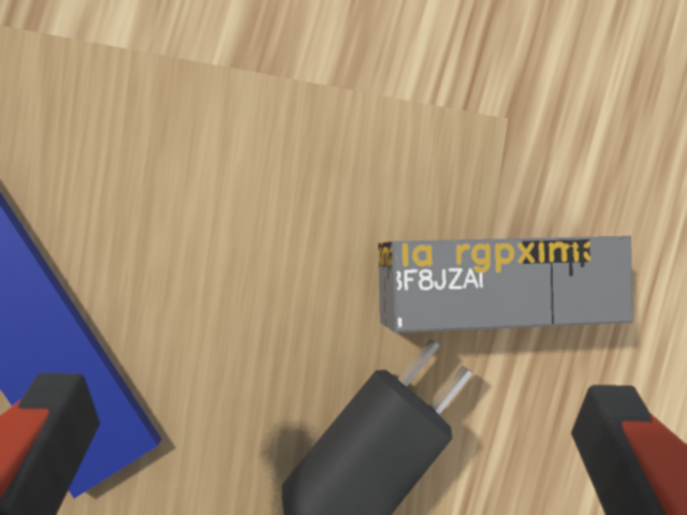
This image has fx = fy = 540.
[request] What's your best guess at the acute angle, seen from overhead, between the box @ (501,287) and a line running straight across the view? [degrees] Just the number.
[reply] 1
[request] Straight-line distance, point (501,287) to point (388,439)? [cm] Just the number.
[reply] 5.2
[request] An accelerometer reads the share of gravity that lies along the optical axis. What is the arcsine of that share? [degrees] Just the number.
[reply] 83
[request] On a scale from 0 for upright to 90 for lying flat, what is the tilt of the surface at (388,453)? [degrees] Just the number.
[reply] 90
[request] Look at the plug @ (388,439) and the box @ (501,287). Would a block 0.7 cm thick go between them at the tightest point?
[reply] no
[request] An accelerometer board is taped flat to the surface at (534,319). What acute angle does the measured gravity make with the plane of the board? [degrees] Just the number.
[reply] 88
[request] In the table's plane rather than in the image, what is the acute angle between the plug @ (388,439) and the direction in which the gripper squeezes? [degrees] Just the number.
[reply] 51
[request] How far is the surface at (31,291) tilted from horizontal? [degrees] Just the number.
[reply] 0
